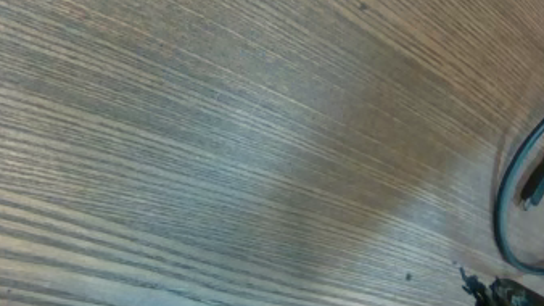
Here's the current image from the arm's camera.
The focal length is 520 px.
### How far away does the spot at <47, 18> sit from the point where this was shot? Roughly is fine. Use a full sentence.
From the viewpoint of this photo, the spot at <47, 18> is 0.17 metres away.

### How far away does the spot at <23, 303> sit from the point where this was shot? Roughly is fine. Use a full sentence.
From the viewpoint of this photo, the spot at <23, 303> is 0.19 metres away.

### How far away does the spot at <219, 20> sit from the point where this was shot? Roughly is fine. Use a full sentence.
From the viewpoint of this photo, the spot at <219, 20> is 0.20 metres away.

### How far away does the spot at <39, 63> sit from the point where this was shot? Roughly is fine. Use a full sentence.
From the viewpoint of this photo, the spot at <39, 63> is 0.17 metres away.

